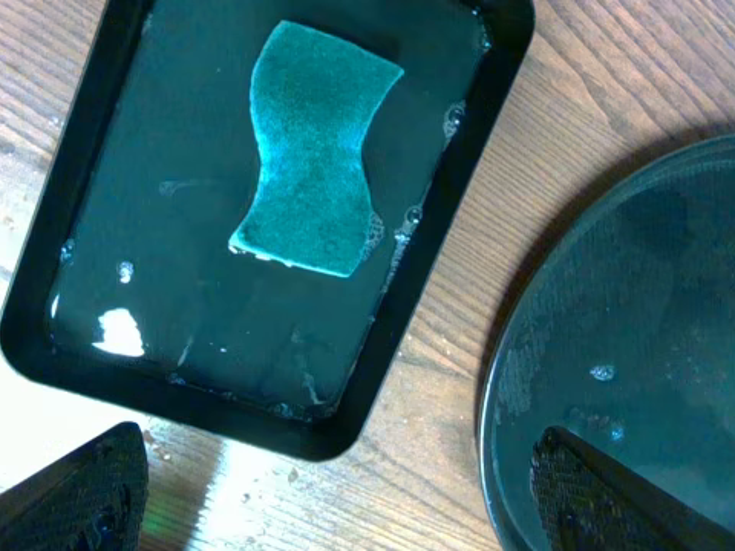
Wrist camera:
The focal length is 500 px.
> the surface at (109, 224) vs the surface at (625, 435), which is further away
The surface at (625, 435) sits farther back.
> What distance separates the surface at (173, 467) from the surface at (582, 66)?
Estimated: 34.5cm.
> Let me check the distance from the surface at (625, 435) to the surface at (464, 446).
Somewhere around 11.8cm.
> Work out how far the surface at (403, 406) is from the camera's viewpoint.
32.0cm, roughly.
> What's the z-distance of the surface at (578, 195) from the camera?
Roughly 32.1cm.
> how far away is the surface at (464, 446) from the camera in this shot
About 33.6cm.
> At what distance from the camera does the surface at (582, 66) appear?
The camera is 30.5cm from the surface at (582, 66).
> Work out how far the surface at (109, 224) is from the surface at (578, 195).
27.8cm
